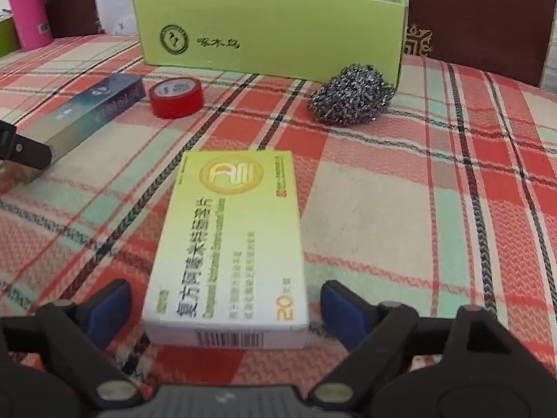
Tell me the width of the yellow medicine box at (x=231, y=246) in the real world. In cm, please. Just the number.
6.6

check: width of the tape at (x=175, y=98) < 7 centimetres? (yes/no)
Yes

Depth check: which is nearer the camera, the tape at (x=175, y=98) or the yellow medicine box at (x=231, y=246)?
yellow medicine box

